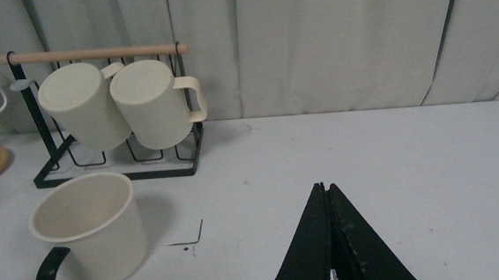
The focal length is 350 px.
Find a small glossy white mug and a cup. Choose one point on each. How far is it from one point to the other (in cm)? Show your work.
Small glossy white mug: pixel (73, 94), depth ≈ 40.5 cm
Cup: pixel (89, 222), depth ≈ 39.5 cm
Offset in the image plane ≈ 14.7 cm
Depth offset = 40.5 − 39.5 = 1.0 cm
Total distance = √(offset in the image plane² + depth offset²) = √(14.7² + 1.0²) = 14.7 cm
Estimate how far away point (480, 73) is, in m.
0.618
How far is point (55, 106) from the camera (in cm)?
39.5
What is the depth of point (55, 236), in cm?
33.5
